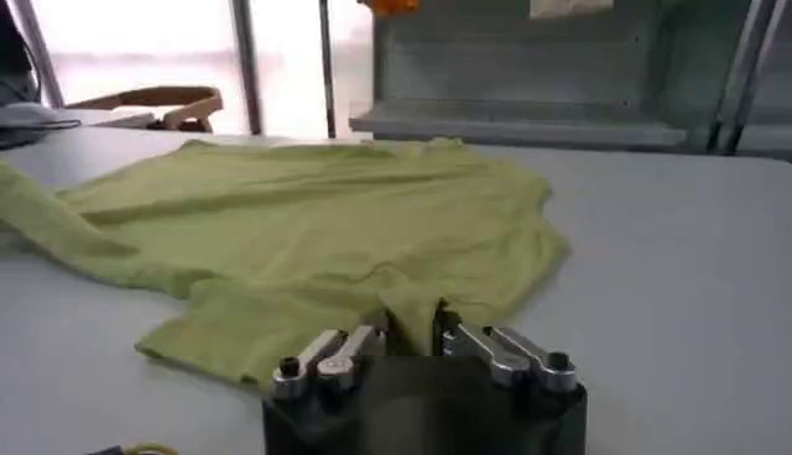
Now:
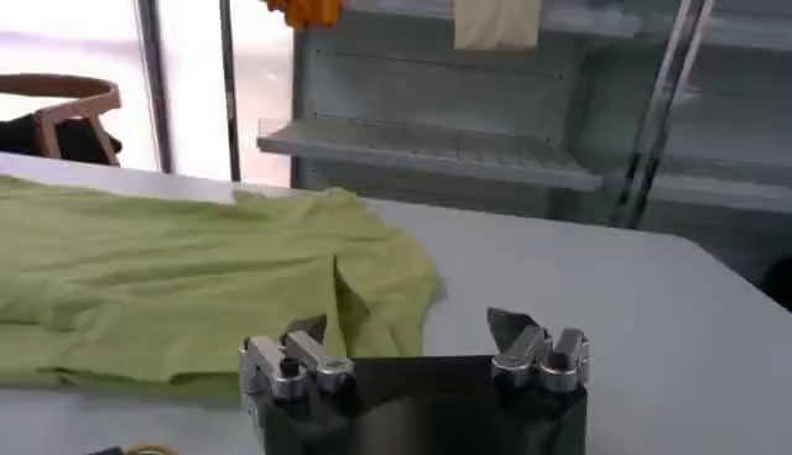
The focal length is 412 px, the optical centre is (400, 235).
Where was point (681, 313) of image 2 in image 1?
[774, 202]
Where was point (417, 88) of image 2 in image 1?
[490, 64]
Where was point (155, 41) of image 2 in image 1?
[248, 47]
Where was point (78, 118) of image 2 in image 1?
[192, 119]
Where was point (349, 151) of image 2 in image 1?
[432, 124]
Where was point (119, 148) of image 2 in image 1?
hidden
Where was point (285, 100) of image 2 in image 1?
[367, 85]
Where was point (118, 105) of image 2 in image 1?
[220, 107]
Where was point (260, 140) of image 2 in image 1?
[351, 121]
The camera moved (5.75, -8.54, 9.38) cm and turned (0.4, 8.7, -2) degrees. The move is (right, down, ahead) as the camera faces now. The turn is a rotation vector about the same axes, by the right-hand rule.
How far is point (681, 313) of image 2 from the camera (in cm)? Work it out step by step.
Match in image 1: (774, 202)
Lens distortion: small
With the camera's turn undone = (774, 202) rotated by (-0.4, -8.7, 2) degrees = (674, 219)
Parallax in y = 219 - 313 = -94 px
Pixels from centre = 219 - 235 = -16 px
Depth = (focal length × move down - pixels from centre × move ahead) / parallax = (412 × (-8.54) - (-16) × 9.38) / (-94) = (-3518.48 - (-150.08)) / (-94) = -3368.4 / (-94) = 35.8 cm
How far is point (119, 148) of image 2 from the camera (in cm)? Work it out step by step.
Match in image 1: hidden, so can't triangulate
Depth by eye ≈ 167.2 cm
